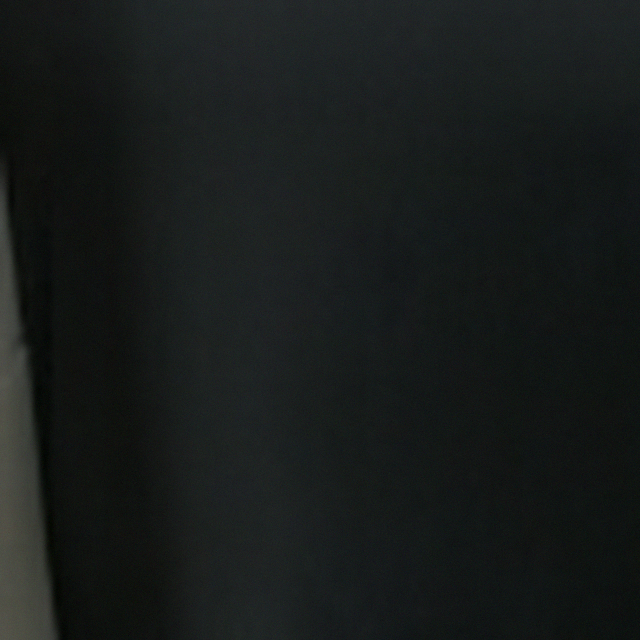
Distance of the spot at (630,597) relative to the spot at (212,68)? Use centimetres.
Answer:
7.4 centimeters
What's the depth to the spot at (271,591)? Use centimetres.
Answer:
15.4 centimeters
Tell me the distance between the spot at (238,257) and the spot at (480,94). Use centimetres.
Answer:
3.5 centimeters
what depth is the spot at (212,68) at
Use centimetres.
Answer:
13.8 centimeters
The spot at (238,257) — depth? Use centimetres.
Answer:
14.3 centimeters
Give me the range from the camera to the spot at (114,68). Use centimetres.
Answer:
13.9 centimeters
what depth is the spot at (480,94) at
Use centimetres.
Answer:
13.5 centimeters
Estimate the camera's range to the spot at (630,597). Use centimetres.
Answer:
14.9 centimeters
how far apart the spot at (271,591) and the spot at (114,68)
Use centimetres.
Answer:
4.8 centimeters
